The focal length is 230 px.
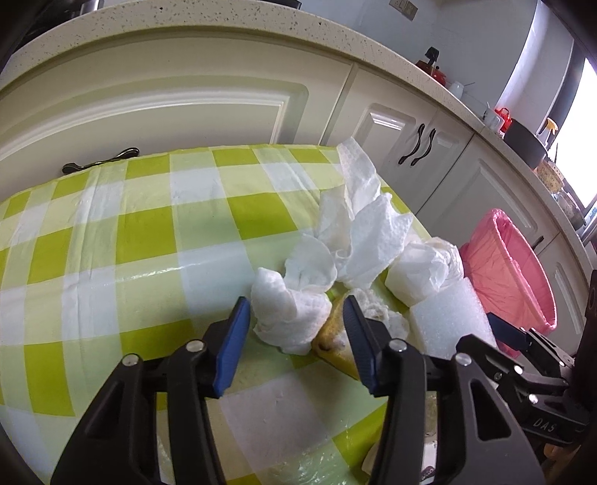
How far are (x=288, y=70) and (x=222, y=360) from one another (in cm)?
32.9

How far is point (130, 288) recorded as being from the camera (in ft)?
0.451

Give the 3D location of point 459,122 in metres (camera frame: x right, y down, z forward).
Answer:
(0.471, -0.358, 0.472)

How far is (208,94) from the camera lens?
23.3 centimetres

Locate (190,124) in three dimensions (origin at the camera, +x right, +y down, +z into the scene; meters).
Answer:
(-0.144, -0.163, 0.254)

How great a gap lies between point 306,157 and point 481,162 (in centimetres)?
67.7

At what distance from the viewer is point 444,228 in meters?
0.759

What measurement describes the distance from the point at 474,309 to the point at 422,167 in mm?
610

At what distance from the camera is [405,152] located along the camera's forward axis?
0.505 meters

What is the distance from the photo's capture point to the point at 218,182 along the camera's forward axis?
233mm

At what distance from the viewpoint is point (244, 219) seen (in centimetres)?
21.2

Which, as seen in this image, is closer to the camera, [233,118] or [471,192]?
[233,118]

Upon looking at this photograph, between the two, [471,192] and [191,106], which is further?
[471,192]

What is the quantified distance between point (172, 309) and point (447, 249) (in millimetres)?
232

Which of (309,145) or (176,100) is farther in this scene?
(309,145)

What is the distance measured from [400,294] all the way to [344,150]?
135 mm

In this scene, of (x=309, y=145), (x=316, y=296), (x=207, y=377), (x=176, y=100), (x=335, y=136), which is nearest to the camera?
(x=207, y=377)

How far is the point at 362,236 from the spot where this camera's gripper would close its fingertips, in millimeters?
65

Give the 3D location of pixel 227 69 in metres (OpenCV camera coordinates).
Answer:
(-0.086, -0.217, 0.213)

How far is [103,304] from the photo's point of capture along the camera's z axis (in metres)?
0.121

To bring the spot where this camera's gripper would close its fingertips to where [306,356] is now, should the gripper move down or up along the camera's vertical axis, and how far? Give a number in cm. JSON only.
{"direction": "down", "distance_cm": 4.4}

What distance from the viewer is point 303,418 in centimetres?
12.0

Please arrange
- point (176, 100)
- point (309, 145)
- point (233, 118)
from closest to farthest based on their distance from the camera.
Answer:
1. point (176, 100)
2. point (233, 118)
3. point (309, 145)

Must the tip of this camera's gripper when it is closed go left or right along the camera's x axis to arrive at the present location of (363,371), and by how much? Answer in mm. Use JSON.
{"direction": "right", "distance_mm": 27}

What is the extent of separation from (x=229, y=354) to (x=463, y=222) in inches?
34.77

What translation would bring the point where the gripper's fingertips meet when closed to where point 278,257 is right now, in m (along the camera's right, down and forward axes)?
(-0.016, -0.025, 0.066)

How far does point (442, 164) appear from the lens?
0.642 m
